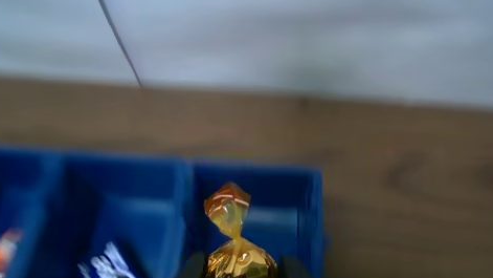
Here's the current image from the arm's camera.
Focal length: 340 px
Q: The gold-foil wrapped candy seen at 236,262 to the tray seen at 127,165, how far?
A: Looks like 19.4 centimetres.
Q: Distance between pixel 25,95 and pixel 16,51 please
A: About 6.3 centimetres, straight-line.
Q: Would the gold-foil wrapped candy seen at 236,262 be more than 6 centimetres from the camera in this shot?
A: yes
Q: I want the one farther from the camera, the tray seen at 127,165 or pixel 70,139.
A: Pixel 70,139 is more distant.
